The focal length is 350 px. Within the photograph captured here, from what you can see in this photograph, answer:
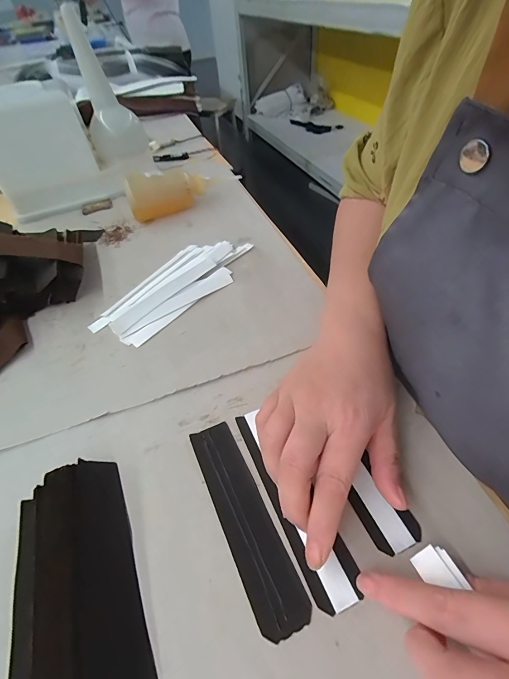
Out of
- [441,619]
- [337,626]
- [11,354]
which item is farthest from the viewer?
[11,354]

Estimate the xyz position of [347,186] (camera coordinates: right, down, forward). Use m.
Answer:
(0.095, -0.156, 0.359)

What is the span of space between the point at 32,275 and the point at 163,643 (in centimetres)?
37.2

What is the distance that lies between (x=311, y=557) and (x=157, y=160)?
74.1 centimetres

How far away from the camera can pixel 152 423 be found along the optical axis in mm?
295

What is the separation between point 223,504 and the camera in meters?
0.245

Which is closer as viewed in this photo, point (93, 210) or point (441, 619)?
point (441, 619)

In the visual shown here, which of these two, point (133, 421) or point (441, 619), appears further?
point (133, 421)

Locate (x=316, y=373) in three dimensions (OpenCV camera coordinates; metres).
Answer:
(0.043, 0.024, 0.245)

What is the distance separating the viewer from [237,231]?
486mm

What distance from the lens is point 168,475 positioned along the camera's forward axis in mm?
263

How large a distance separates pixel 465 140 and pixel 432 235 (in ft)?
0.155

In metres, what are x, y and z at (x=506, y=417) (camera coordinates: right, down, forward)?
(0.119, 0.037, 0.166)

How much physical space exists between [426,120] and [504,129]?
0.246 ft

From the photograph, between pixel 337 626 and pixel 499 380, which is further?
pixel 337 626

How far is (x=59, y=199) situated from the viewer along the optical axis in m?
0.572

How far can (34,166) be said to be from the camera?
2.374 feet

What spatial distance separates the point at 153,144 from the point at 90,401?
0.644 meters

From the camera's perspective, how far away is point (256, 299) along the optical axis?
398 millimetres

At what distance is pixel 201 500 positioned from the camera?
0.812 ft

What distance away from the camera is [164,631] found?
19.5 cm

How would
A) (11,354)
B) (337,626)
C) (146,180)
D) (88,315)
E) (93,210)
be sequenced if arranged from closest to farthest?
(337,626) < (11,354) < (88,315) < (146,180) < (93,210)
